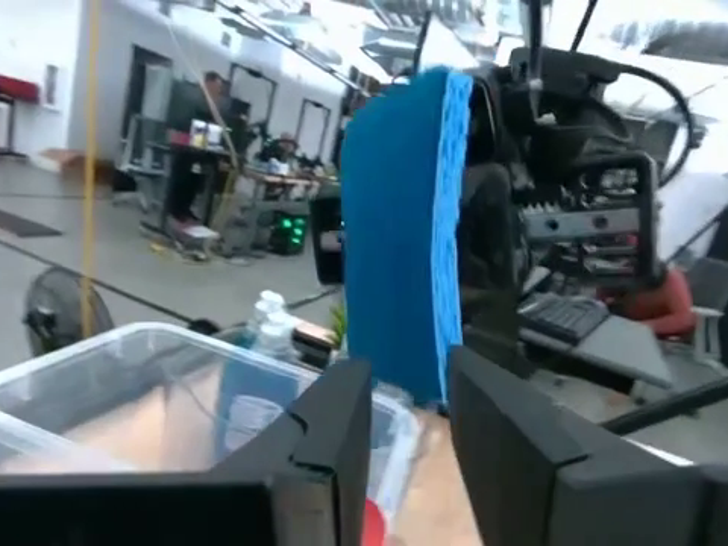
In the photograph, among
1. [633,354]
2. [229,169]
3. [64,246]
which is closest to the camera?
[633,354]

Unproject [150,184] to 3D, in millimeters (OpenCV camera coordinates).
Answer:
(-2314, -961, 5284)

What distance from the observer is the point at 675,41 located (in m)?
3.836

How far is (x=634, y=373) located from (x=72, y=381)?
101.9 centimetres

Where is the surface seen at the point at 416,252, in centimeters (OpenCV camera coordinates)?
(1.6, -0.6, 15.6)

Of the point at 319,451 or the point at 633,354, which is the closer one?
the point at 319,451

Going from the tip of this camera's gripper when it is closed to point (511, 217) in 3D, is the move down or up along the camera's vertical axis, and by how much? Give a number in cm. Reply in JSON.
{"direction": "up", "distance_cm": 4.5}

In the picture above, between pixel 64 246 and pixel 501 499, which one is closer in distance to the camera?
pixel 501 499

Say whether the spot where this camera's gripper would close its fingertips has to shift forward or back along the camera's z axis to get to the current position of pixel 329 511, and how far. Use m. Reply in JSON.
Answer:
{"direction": "back", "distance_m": 0.053}

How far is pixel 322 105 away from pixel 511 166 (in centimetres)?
549.0

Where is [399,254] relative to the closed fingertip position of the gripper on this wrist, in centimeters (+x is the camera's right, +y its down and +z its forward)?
(0.3, -2.6, 5.2)

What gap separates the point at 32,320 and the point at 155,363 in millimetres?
1611

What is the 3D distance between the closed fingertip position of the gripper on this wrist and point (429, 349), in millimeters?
44

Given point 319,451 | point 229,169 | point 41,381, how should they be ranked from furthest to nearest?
point 229,169, point 41,381, point 319,451

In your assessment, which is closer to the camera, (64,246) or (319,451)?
(319,451)

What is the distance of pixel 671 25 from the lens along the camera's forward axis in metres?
3.753

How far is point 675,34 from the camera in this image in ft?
12.424

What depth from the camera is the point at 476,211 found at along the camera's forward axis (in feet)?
0.735

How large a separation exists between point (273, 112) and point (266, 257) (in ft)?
5.157

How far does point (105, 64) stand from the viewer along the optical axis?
506.7 cm

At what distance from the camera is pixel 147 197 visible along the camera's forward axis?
17.578 feet

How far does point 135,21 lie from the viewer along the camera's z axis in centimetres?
502.5

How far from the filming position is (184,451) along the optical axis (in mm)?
457

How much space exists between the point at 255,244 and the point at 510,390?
5.412 meters

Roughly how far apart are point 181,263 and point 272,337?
13.968 feet

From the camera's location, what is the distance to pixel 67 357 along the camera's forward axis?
0.342 metres

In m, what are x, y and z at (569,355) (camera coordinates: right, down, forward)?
(0.441, 0.178, 1.056)
